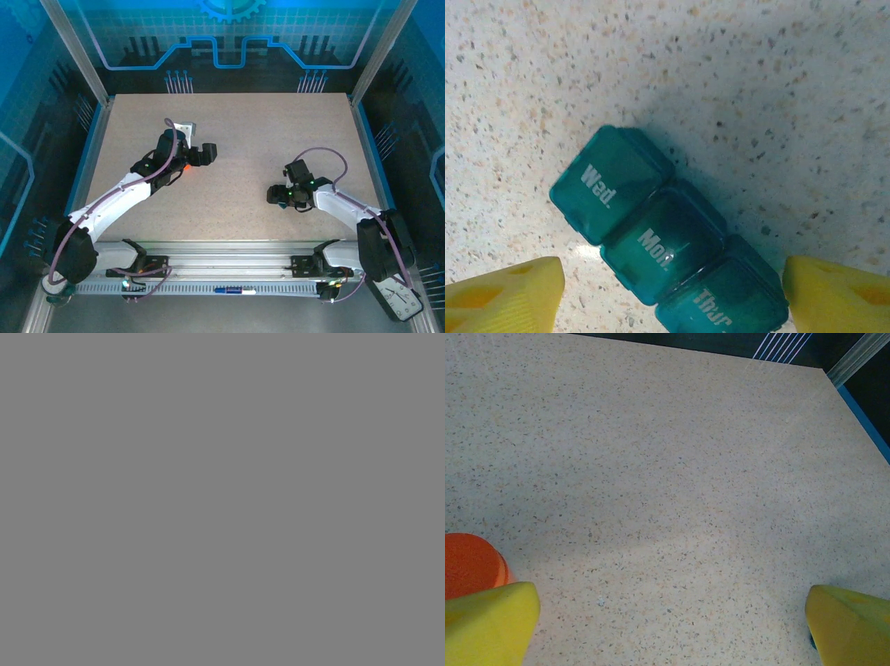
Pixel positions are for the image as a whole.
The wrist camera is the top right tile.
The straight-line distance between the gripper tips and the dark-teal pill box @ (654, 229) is 16 millimeters.
